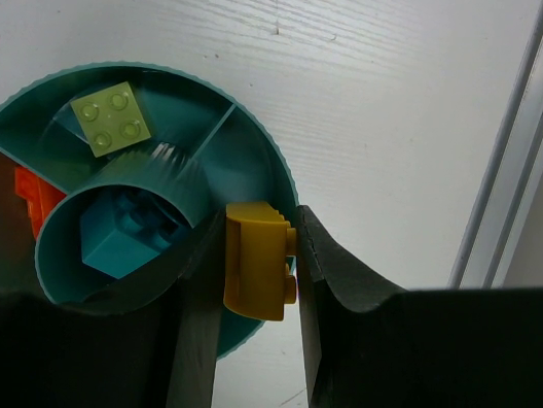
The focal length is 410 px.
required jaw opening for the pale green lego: 0.030m
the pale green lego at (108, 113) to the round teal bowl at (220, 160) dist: 0.063m
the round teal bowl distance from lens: 0.216m
